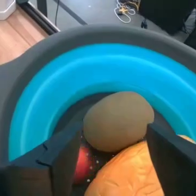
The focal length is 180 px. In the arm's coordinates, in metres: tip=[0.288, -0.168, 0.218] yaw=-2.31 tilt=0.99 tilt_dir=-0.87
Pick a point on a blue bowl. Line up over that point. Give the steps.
Blue bowl: pixel (36, 93)
Spot straight below the gripper: (80, 189)
Offset right in the image ≈ -0.057 m
Offset up in the image ≈ 0.034 m
Image right, in the arm's axes = (cos(yaw), sin(yaw)) = (cos(-2.31), sin(-2.31)) = (-0.674, -0.739)
Image up, in the arm's axes = (-sin(yaw), cos(yaw)) = (0.739, -0.674)
Move = offset right * image right + offset up * image up = -0.057 * (-0.674, -0.739) + 0.034 * (0.739, -0.674) = (0.064, 0.019) m
New position = tip + move = (0.288, -0.168) + (0.064, 0.019) = (0.352, -0.149) m
Distance to move = sqrt(0.064^2 + 0.019^2) = 0.067 m
Lined up already (within 0.02 m)? 0.067 >= 0.02, so no
